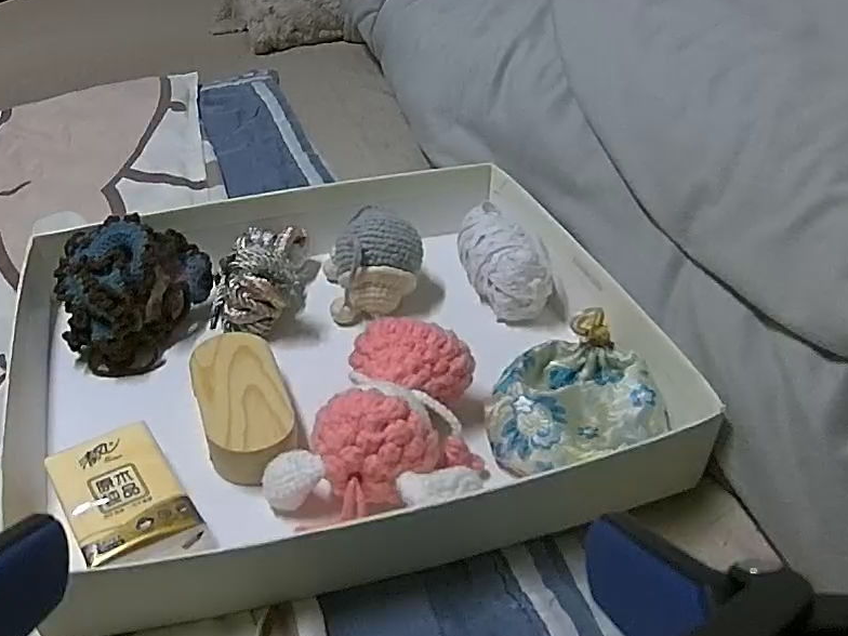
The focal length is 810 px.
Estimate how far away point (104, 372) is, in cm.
44.1
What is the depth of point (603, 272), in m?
0.424
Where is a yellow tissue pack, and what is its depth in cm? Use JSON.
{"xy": [123, 500], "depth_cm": 33.0}
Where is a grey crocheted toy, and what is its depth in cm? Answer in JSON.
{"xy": [378, 263], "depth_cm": 45.4}
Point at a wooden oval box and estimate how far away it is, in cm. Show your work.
Pixel: (240, 415)
Edges: (199, 417), (292, 396)
Apparent size = √((292 − 199)² + (417 − 396)²) = 95 px
Actual size ≈ 4.6 cm
Depth = focal length × actual size ÷ apparent size = 810 × 4.6 ÷ 95 = 39.2 cm
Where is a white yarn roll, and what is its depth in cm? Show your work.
Pixel: (506, 263)
Edges: (471, 284), (540, 242)
Apparent size = √((540 − 471)² + (284 − 242)²) = 81 px
Actual size ≈ 4.8 cm
Depth = focal length × actual size ÷ apparent size = 810 × 4.8 ÷ 81 = 48.0 cm
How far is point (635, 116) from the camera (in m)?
0.445
